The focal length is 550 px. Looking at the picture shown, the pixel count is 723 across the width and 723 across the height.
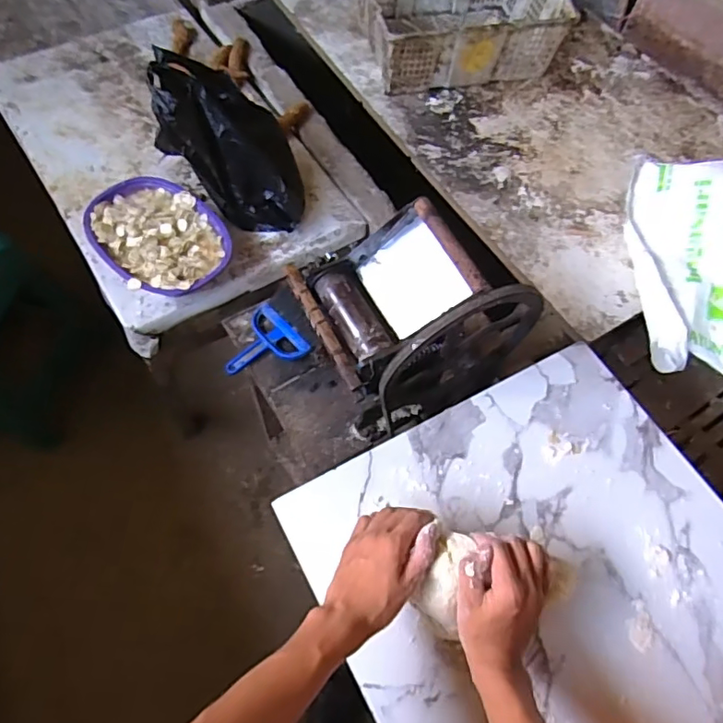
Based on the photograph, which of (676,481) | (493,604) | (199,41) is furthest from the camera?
(199,41)

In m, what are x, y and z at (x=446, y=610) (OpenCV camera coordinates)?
(0.084, 0.247, 0.542)

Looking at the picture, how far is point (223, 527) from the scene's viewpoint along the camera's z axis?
158.3cm

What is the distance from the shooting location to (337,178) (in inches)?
50.09

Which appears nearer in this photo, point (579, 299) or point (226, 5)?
point (579, 299)

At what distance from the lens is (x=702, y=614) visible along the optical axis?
2.066ft

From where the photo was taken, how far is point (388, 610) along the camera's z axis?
20.08 inches

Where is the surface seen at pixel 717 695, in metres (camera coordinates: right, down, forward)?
(0.384, 0.360, 0.590)

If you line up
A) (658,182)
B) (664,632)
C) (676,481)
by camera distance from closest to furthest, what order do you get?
(664,632) < (676,481) < (658,182)

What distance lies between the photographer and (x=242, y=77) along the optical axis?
1400 millimetres

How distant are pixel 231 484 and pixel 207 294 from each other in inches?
27.35

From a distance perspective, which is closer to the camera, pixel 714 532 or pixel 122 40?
pixel 714 532

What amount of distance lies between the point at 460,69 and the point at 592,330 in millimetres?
728

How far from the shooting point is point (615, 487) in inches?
27.48

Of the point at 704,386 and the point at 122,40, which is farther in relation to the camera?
the point at 122,40

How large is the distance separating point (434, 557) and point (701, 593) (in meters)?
0.35

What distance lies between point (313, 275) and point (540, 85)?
1.01 metres

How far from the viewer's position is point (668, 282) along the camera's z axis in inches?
41.38

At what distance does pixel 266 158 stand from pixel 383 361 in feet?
1.84

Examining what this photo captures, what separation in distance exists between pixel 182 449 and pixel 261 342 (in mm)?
718

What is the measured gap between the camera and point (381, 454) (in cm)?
70.3

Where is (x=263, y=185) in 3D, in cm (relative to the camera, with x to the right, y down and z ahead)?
(-19.8, -35.3, 110.2)

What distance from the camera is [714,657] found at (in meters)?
0.61
